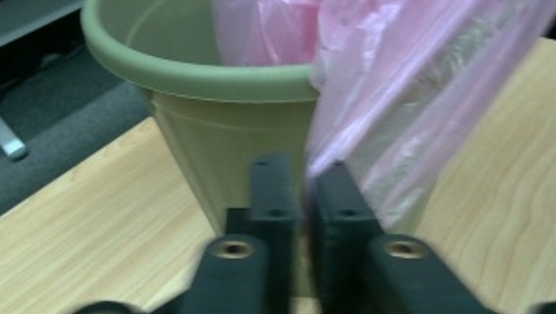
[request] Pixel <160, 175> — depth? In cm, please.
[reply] 39.0 cm
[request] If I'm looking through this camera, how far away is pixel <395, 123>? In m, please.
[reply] 0.112 m
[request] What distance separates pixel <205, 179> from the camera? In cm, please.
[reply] 20.3 cm
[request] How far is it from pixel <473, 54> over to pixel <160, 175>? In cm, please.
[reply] 32.9 cm
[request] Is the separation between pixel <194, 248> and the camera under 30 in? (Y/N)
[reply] Y
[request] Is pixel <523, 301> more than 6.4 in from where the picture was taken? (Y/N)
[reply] Y
